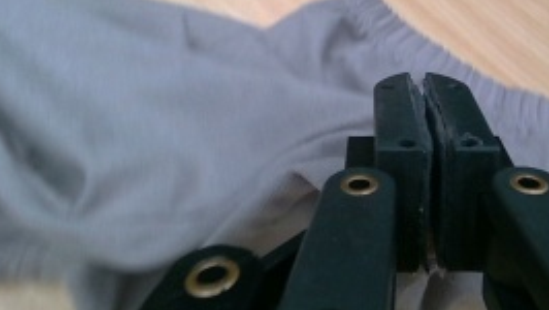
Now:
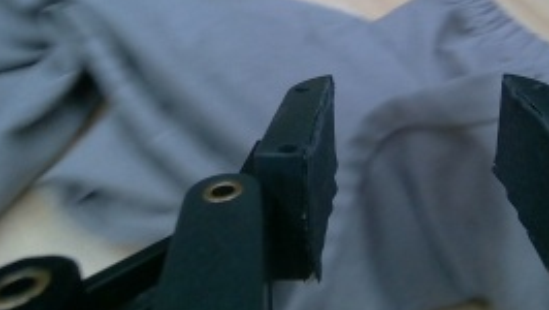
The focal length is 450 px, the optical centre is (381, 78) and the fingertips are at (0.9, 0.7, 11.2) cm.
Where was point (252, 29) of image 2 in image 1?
[129, 39]
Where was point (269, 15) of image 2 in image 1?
[150, 24]
